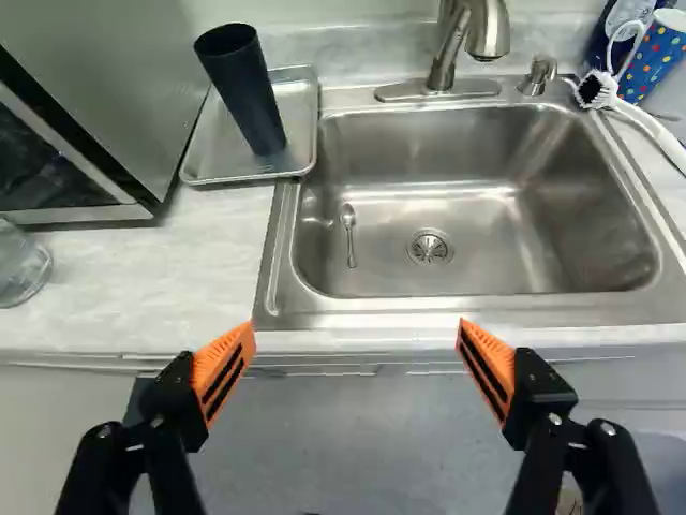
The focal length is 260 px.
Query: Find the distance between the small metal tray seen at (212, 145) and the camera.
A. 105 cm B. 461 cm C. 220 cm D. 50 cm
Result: D
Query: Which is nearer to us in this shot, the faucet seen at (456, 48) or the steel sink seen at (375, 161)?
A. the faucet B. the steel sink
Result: A
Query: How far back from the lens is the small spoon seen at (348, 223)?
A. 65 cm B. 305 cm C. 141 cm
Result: A
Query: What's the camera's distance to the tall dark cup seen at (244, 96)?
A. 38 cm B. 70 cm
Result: A
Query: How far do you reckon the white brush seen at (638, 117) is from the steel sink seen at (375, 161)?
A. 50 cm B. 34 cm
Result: A
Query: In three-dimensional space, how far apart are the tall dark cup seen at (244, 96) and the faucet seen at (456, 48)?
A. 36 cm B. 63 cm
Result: A
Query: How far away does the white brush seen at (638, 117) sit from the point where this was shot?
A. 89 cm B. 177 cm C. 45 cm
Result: C
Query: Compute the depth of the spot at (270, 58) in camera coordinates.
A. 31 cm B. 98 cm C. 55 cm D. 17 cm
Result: C
